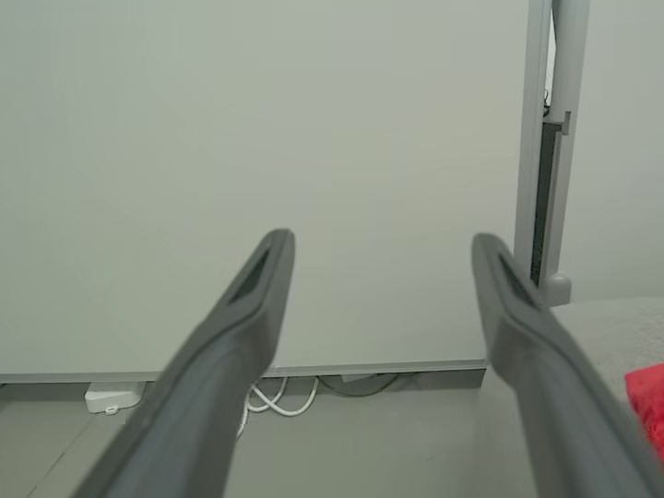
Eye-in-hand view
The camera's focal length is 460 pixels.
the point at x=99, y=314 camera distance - 32.0 inches
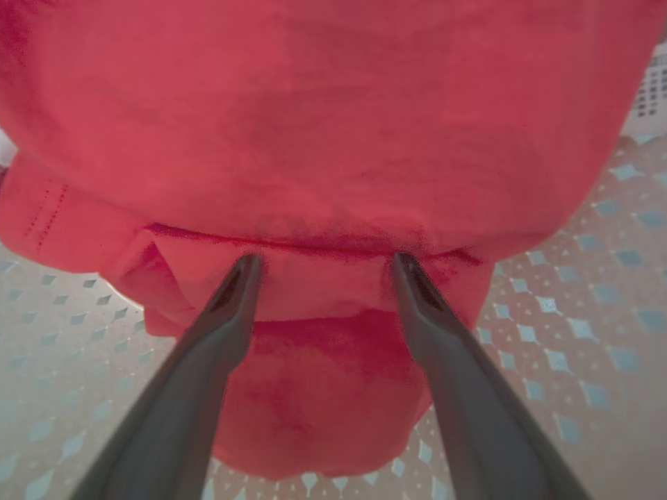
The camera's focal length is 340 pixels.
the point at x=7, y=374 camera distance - 4.8 inches
